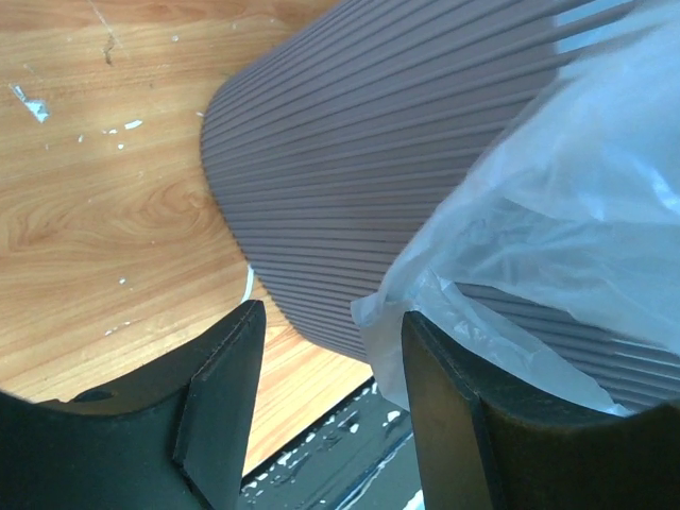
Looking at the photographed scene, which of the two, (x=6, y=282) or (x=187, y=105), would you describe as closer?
(x=6, y=282)

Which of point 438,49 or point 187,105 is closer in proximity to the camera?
point 438,49

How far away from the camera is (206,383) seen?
0.08 metres

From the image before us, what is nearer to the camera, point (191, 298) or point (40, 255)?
point (40, 255)

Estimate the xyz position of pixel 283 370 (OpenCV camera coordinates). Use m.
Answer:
(-0.037, 0.075, 0.296)

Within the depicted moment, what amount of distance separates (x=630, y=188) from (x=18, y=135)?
22.8 cm

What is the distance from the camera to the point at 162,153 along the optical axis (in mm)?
239

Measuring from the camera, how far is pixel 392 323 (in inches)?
5.75

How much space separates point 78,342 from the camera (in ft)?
0.70

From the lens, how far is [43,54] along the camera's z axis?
0.20 metres

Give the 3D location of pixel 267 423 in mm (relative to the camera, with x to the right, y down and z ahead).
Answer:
(-46, 107, 288)

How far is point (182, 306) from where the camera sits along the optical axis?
24.8 cm

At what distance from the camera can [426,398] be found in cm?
10.7

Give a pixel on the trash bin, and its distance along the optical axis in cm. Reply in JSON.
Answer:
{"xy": [375, 139], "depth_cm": 15.4}

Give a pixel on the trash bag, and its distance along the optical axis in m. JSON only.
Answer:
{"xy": [641, 213], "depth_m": 0.104}

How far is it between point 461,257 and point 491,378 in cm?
4.7

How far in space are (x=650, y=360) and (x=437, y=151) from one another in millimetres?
82

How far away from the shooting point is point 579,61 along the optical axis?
0.342 ft

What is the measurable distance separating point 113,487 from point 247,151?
0.575ft
